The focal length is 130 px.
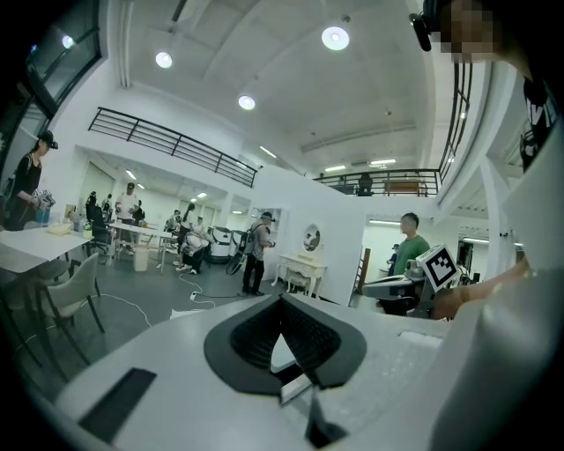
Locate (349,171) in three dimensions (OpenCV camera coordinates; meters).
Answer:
(3.969, -3.238, 6.981)

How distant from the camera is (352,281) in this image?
2.26m

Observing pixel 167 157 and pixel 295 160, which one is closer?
pixel 167 157

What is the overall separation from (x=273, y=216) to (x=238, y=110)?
4.62 m

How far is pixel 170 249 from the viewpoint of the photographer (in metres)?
3.58

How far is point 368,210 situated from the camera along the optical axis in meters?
3.60

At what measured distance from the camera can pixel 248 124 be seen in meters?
4.75

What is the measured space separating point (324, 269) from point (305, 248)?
0.65m

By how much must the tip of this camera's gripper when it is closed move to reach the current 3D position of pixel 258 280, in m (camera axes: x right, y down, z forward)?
(-0.430, 0.951, 2.247)

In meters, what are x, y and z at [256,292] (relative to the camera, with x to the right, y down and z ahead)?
(-0.482, 1.244, 2.360)

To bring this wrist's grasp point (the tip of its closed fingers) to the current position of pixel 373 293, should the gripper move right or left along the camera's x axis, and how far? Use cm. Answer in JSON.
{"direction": "right", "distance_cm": 17.9}

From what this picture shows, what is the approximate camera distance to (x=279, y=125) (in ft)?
17.39

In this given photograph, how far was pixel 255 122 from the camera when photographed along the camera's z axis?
4.82 meters

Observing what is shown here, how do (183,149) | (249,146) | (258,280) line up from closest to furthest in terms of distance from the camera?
(258,280) < (183,149) < (249,146)

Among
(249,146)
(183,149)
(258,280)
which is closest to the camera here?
(258,280)

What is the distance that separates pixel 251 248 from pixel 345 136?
6.46 meters

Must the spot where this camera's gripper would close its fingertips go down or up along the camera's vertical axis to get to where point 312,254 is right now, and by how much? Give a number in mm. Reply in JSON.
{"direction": "down", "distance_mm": 555}

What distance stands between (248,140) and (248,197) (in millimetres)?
2948

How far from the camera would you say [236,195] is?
4811mm

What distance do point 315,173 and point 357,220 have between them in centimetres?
693.2

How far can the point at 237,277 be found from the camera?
3.06 m

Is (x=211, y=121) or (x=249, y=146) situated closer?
(x=211, y=121)

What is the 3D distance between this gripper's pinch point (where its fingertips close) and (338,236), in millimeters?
2723

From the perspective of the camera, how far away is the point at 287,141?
241.05 inches

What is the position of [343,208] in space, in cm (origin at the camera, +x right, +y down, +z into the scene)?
(128.3, -38.0, 261.3)

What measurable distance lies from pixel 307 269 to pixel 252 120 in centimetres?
601.7

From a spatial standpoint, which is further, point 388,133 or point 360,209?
point 388,133
